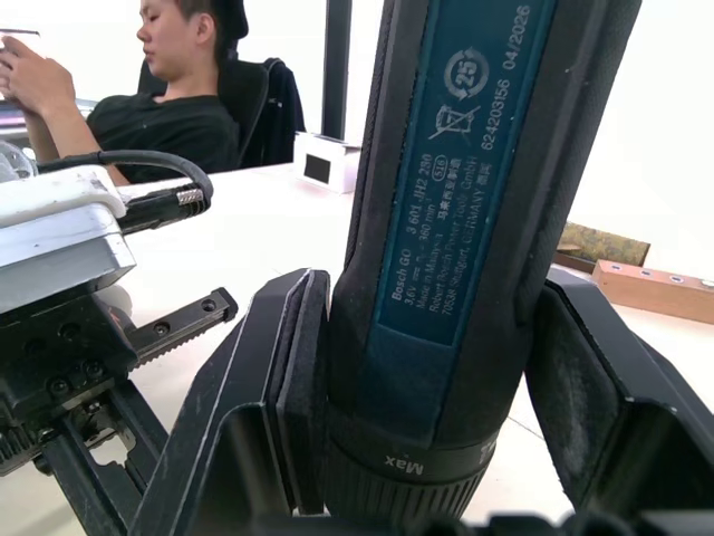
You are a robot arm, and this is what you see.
26 millimeters — is the surface at (309, 474) closer than that to the camera?

no

How far is the surface at (41, 421) from where the picture was taken?

120 millimeters

Which is the more distant of the surface at (312, 164) and the surface at (586, 131)?

the surface at (312, 164)

Of the surface at (298, 276) and the surface at (180, 326), which lies nearer to the camera?

the surface at (298, 276)

